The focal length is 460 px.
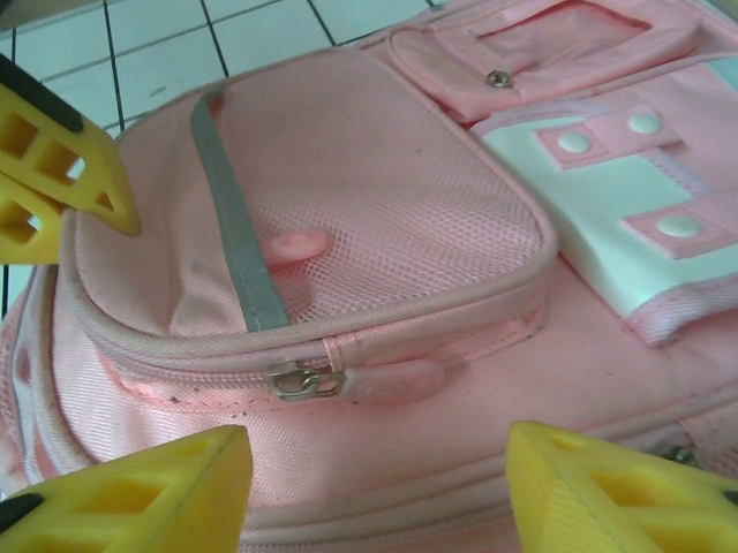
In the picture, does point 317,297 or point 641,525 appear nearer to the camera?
point 641,525

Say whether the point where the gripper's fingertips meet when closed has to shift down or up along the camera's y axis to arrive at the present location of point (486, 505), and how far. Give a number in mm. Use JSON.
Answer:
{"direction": "down", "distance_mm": 24}

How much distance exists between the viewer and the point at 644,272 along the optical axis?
0.145 metres

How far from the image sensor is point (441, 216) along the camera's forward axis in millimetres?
147

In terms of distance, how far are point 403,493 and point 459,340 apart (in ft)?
0.146

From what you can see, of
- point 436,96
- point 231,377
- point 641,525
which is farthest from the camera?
point 436,96

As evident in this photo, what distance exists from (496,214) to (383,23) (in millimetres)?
347

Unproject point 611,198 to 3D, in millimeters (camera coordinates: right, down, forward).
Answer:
(92, -31, 171)

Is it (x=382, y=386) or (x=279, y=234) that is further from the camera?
(x=279, y=234)

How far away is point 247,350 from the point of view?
10.7 cm

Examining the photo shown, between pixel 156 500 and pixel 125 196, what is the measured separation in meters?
0.109

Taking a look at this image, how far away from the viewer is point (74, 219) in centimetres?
13.2

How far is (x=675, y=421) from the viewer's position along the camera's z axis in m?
0.126

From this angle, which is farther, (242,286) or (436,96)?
(436,96)

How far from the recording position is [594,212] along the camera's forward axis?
16.6cm

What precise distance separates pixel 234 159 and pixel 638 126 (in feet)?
0.568

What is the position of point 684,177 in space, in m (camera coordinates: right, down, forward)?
(0.125, -0.041, 0.178)

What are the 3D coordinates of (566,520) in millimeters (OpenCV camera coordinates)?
(29, 35, 67)

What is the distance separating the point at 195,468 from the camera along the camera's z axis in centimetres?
7.3

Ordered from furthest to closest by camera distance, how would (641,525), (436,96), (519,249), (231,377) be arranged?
(436,96) > (519,249) > (231,377) > (641,525)

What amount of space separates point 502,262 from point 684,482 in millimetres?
76

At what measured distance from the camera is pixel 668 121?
0.651 feet

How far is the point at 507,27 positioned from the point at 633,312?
0.694 ft

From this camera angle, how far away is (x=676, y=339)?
13.9 centimetres

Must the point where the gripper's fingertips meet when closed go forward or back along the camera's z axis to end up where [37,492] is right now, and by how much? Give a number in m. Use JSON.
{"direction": "back", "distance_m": 0.027}

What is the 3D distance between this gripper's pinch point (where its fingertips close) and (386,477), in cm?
3.1

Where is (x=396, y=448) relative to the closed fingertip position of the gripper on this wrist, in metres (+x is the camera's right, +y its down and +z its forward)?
(0.005, 0.011, 0.029)
